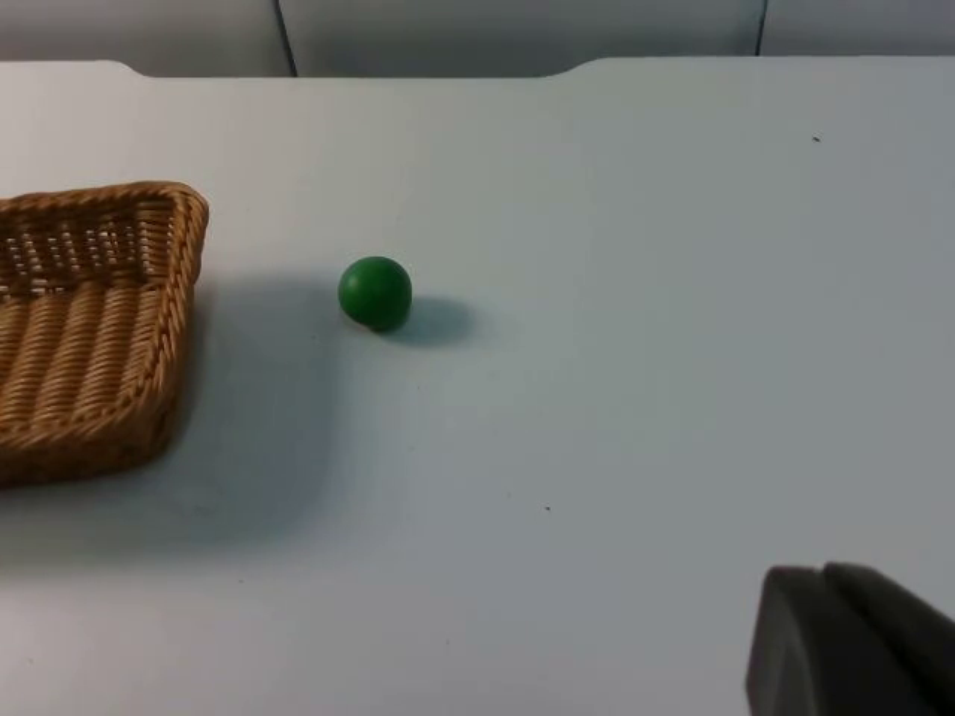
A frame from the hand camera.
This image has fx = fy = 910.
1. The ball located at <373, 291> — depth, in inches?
21.0 in.
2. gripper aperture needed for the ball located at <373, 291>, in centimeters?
4.4 cm.
